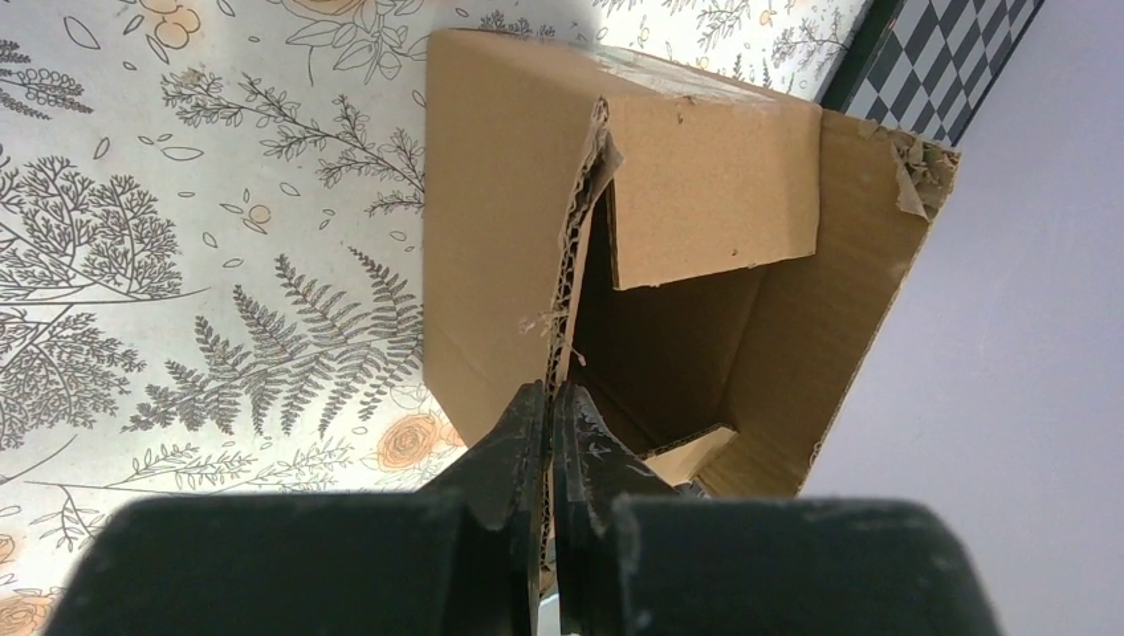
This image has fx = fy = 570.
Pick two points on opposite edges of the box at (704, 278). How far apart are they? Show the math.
Real size ~ 18.4 cm
Opposite edges: (425, 221), (883, 316)
Size in pixels = sqrt((883 - 425)**2 + (316 - 221)**2) = 468 px
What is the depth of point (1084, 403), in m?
0.613
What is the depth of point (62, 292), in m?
0.184
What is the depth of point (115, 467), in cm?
22.4
